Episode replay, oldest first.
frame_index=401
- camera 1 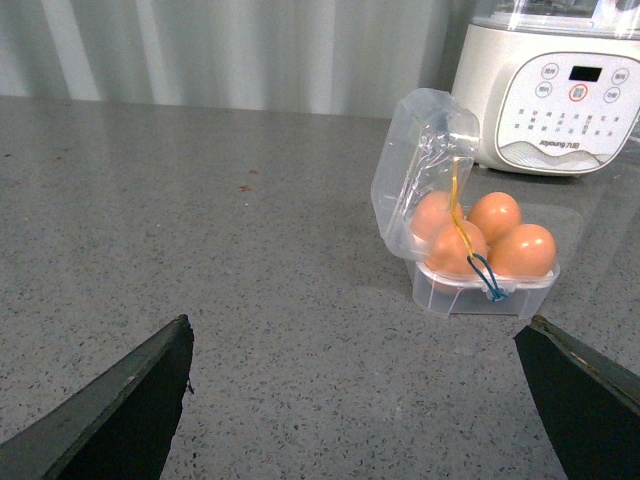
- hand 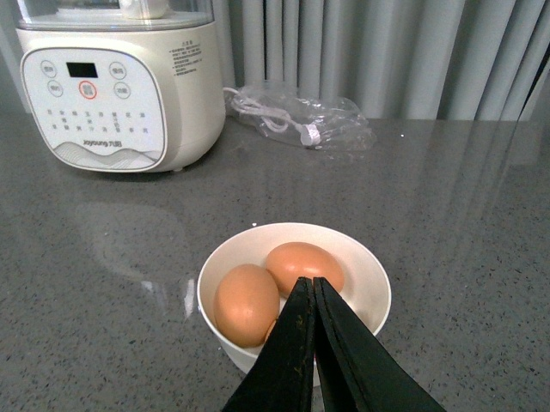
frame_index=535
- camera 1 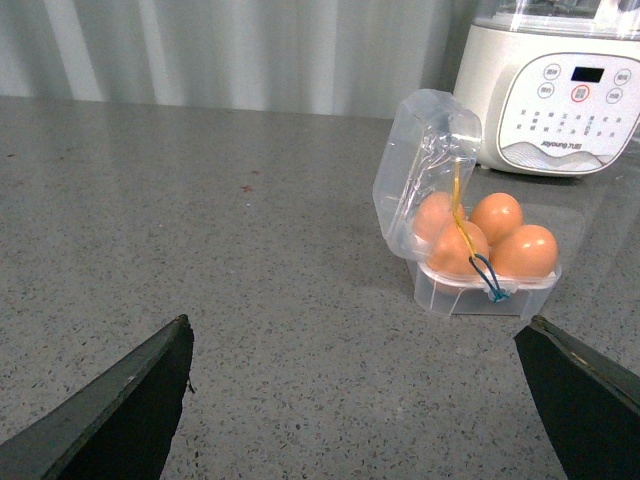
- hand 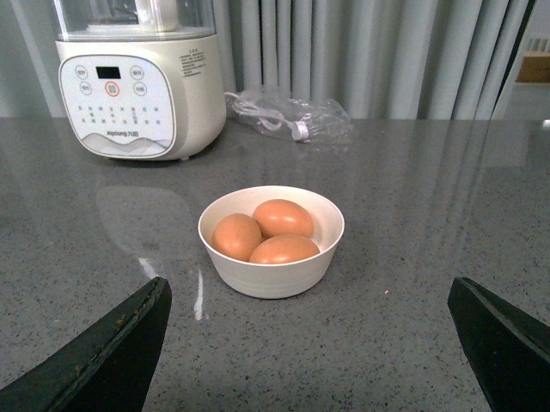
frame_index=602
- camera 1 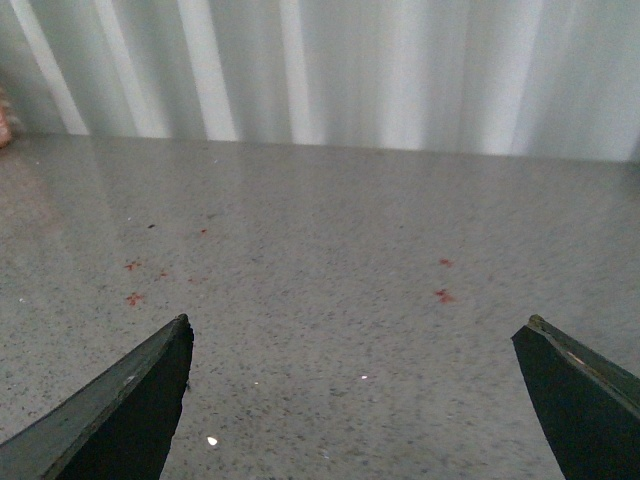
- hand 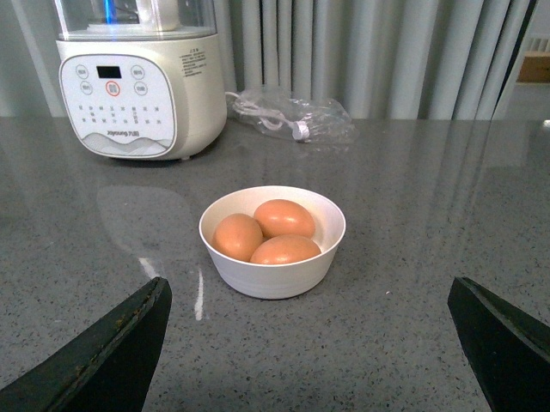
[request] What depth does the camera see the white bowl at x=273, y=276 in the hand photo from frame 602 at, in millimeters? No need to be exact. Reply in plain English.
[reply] Looking through the camera, the white bowl at x=273, y=276 in the hand photo from frame 602 is about 235 mm away.
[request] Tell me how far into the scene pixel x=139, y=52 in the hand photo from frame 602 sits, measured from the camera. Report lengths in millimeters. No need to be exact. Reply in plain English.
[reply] The image puts pixel x=139, y=52 in the hand photo from frame 602 at a depth of 390 mm.
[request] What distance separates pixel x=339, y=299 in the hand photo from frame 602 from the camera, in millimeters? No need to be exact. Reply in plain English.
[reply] Pixel x=339, y=299 in the hand photo from frame 602 is at a depth of 263 mm.
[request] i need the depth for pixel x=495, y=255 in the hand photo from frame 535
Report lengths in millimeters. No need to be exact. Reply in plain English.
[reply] The distance from the camera to pixel x=495, y=255 in the hand photo from frame 535 is 309 mm.
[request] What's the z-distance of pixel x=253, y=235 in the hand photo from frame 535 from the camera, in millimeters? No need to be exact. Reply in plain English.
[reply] From the lens, pixel x=253, y=235 in the hand photo from frame 535 is about 274 mm away.
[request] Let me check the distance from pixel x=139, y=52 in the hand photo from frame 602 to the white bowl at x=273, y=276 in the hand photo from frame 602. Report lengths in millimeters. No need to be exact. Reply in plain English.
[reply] The distance separating pixel x=139, y=52 in the hand photo from frame 602 and the white bowl at x=273, y=276 in the hand photo from frame 602 is roughly 316 mm.
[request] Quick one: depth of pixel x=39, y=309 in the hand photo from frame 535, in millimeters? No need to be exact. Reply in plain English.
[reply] The depth of pixel x=39, y=309 in the hand photo from frame 535 is 258 mm.
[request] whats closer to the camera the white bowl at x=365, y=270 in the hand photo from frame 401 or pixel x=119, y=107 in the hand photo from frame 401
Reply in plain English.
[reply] Between the white bowl at x=365, y=270 in the hand photo from frame 401 and pixel x=119, y=107 in the hand photo from frame 401, the one closer to the camera is the white bowl at x=365, y=270 in the hand photo from frame 401.
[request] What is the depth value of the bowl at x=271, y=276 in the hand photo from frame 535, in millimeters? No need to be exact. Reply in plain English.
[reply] The bowl at x=271, y=276 in the hand photo from frame 535 lies at roughly 237 mm from the camera.
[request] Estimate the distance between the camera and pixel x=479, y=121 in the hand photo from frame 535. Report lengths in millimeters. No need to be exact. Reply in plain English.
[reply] The depth of pixel x=479, y=121 in the hand photo from frame 535 is 665 mm.
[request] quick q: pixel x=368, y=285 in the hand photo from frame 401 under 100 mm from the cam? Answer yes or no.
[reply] no
